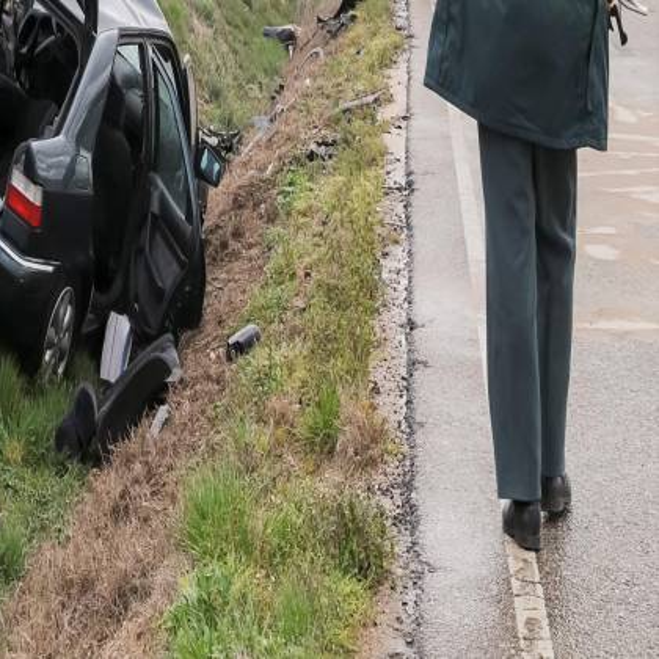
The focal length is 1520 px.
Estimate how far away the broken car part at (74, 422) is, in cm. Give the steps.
Edge pixels: (89, 383), (69, 457)
Real size ≈ 34.2 cm
Size in the image = √((89 - 69)² + (457 - 383)²) = 77 px
Distance from the camera = focal length · real size / size in the image = 1520 · 34.2 / 77 = 675.1 cm
